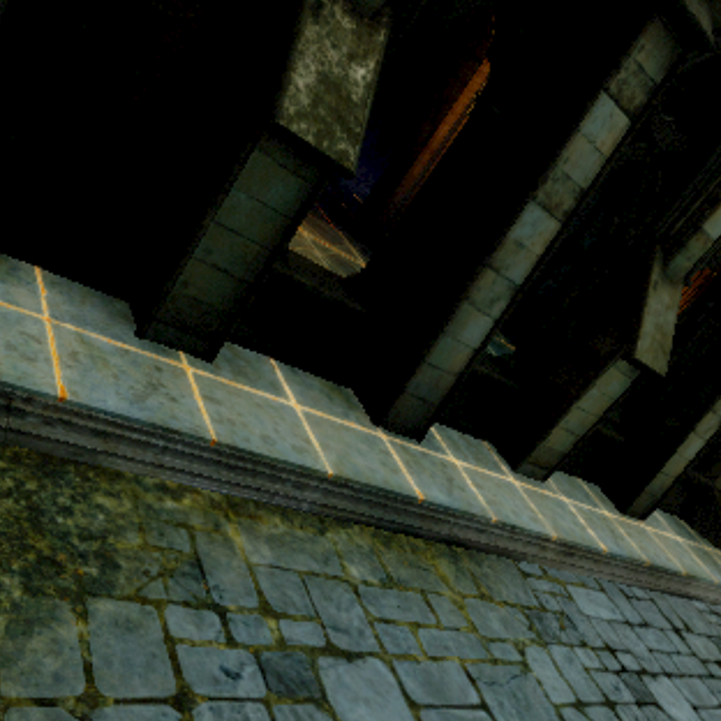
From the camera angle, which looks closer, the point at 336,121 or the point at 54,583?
the point at 54,583

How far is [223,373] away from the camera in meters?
6.45

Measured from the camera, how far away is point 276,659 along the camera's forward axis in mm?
4337

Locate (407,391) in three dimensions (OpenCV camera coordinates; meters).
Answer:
(0.49, 0.36, 7.54)

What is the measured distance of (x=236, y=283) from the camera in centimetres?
614

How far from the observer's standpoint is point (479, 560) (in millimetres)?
7159

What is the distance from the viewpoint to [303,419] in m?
6.67

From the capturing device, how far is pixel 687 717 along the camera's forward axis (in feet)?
23.1

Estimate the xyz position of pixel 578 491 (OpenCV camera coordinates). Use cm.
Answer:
(310, 188, 1022)

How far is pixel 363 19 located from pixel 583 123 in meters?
2.29

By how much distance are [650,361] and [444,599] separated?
4.09 meters

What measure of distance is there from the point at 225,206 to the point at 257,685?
3447 mm

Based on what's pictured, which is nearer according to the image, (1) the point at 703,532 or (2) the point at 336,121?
(2) the point at 336,121

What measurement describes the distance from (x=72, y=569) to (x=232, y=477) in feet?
5.63

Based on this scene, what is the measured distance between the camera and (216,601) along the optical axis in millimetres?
4449

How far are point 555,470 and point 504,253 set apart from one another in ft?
11.3

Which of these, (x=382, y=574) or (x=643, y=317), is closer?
(x=382, y=574)

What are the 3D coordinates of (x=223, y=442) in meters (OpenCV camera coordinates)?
(-1.02, 0.64, 5.49)

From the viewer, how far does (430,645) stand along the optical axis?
5.42m

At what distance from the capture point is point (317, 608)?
498 centimetres

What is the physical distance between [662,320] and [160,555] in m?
6.55

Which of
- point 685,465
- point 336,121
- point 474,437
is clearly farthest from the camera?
point 685,465

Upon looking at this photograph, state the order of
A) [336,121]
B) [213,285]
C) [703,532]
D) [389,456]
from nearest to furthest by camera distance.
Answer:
[336,121] < [213,285] < [389,456] < [703,532]
